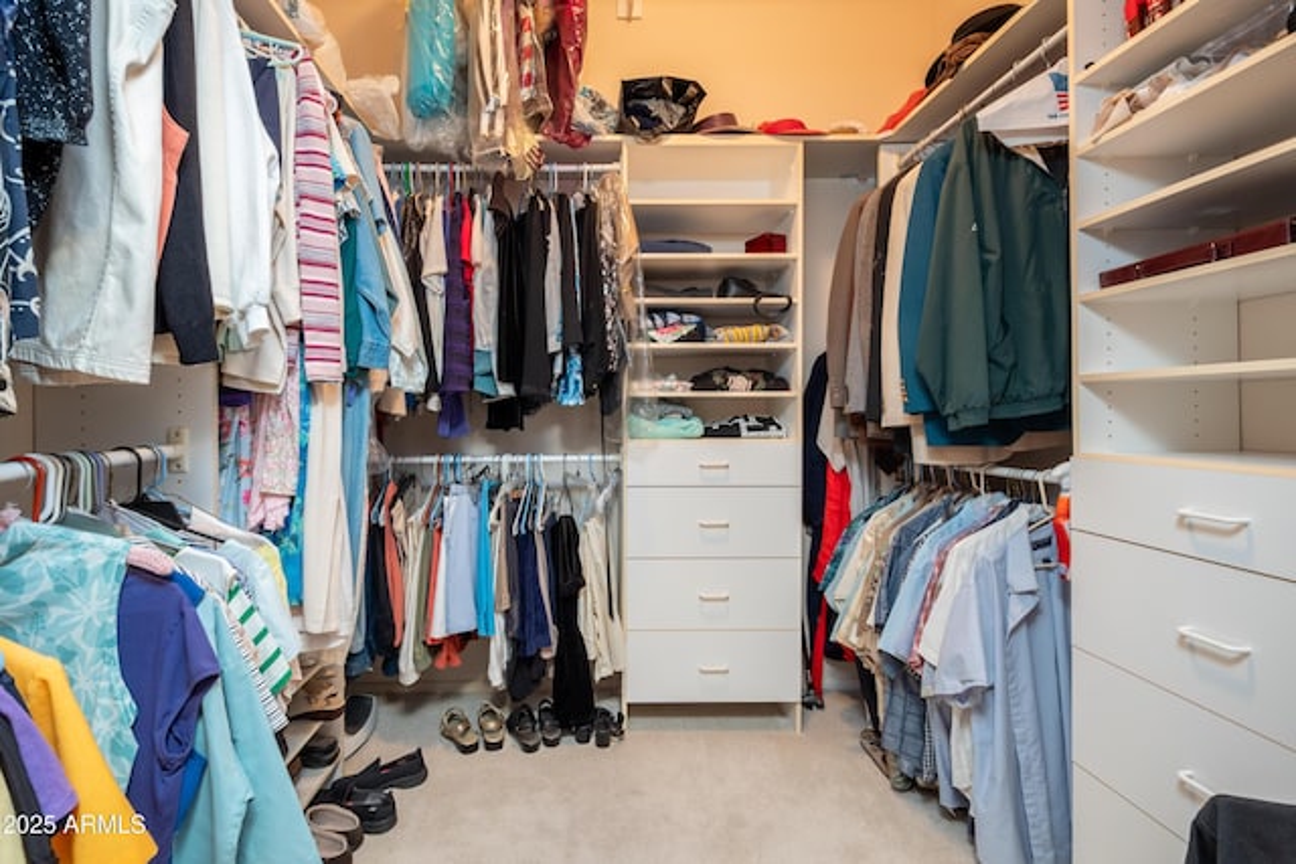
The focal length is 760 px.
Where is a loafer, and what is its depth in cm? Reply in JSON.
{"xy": [363, 806], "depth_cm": 210.8}
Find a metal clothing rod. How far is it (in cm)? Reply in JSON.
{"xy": [505, 458], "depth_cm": 270.6}
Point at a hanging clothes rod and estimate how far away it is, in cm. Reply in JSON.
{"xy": [487, 170], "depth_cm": 248.6}
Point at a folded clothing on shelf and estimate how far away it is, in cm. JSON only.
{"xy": [738, 381], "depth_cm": 267.9}
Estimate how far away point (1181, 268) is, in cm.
156.2
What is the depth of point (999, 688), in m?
1.88
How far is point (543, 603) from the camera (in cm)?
254.3
